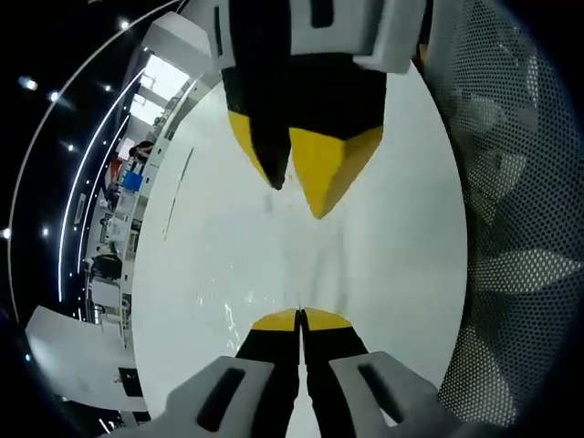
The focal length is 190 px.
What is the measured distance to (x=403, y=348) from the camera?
103mm

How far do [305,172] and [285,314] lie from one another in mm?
76

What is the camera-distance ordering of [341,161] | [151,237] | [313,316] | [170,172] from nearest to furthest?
[341,161] < [313,316] < [151,237] < [170,172]

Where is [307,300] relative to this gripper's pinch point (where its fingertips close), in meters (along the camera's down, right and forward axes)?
(0.021, 0.012, 0.038)

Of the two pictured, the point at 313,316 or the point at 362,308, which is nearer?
the point at 313,316

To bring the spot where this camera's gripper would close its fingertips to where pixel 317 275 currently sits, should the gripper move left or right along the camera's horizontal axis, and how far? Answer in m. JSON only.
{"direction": "right", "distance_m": 0.020}

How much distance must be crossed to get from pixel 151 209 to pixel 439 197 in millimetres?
977

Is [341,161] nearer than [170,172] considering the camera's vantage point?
Yes

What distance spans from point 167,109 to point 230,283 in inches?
187.46

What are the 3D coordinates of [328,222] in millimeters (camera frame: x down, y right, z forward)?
(2, 29, 172)

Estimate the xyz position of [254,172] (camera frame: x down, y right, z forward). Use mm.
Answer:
(-67, -60, 262)

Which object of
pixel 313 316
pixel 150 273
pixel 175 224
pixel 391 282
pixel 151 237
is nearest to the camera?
pixel 313 316

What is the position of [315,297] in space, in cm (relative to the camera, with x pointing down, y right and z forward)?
(6.7, 1.6, 15.9)

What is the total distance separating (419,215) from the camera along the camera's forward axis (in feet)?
0.416

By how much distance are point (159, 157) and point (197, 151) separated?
6.637 feet

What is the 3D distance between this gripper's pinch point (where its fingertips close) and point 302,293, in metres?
0.046

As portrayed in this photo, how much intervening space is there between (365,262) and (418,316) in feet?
0.201

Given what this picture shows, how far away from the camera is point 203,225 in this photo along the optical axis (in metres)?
0.310

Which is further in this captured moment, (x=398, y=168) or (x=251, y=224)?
(x=251, y=224)

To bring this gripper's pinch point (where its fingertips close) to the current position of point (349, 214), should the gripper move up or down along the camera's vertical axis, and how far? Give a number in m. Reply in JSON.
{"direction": "up", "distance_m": 0.055}

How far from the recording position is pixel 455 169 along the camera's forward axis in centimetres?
11.4

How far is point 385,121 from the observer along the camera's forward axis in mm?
164

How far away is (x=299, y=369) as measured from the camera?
0.140m

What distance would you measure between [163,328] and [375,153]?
21.98 inches

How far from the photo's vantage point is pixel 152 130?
8.952 feet

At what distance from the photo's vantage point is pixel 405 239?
12.9 cm

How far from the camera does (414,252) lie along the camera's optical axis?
122mm
